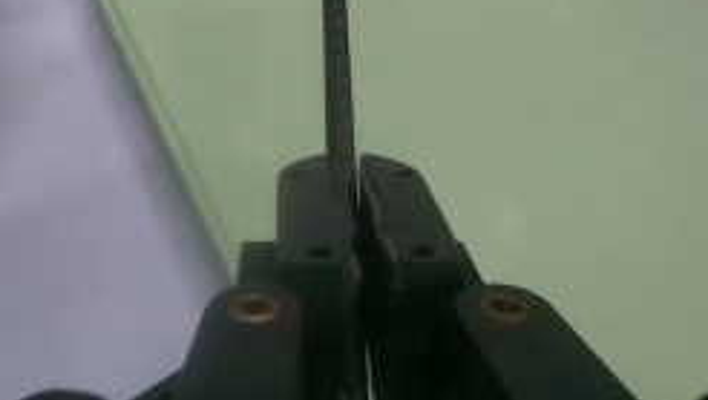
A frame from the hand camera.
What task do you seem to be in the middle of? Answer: Handling a thin dark strip
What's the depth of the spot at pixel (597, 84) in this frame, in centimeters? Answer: From where the picture was taken, the spot at pixel (597, 84) is about 26.9 cm away.
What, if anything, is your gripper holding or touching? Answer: It seems to be holding a long, thin, dark strip at its fingertips.
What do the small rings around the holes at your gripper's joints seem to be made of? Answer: Copper-coloured metal
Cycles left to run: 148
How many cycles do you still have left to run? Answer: I have 148 cycles left to run.
